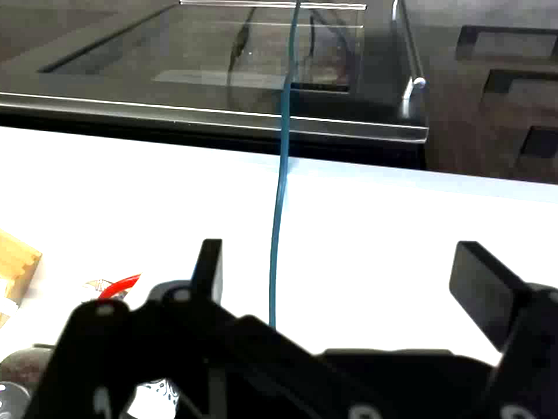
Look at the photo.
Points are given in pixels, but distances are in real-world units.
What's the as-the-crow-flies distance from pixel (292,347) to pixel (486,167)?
46.9 cm
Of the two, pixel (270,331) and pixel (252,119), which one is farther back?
pixel (252,119)
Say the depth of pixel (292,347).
8.9 cm
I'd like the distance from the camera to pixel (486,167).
49.2 cm
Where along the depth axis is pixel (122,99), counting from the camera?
51.3 cm
